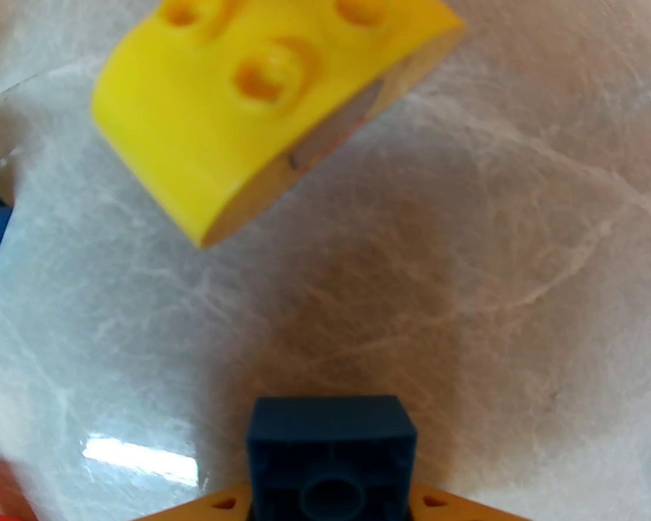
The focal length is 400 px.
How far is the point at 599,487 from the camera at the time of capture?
99 millimetres

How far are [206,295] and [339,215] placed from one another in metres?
0.035

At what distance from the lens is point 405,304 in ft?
0.292

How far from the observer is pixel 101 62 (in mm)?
80

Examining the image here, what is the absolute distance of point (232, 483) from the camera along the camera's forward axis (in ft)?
0.291

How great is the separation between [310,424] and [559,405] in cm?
7.6

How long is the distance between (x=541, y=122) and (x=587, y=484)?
12.3 centimetres

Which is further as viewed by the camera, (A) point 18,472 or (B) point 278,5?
(A) point 18,472

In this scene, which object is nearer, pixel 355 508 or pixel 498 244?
pixel 355 508

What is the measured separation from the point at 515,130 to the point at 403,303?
0.054 metres

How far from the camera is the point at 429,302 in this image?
89 millimetres

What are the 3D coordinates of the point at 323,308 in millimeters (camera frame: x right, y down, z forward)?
(0, 11, 88)

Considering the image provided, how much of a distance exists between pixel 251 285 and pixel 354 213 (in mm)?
28

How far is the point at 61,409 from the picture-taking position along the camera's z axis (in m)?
0.084

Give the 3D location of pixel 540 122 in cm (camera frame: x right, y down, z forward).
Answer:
(5.8, -3.9, 8.9)

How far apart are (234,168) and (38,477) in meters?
0.121

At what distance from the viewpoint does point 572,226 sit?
0.091m

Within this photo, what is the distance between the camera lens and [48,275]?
3.25 inches

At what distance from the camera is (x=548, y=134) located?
89 mm

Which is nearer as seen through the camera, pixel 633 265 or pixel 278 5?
pixel 278 5

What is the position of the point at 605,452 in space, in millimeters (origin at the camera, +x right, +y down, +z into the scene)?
(101, 65, 97)
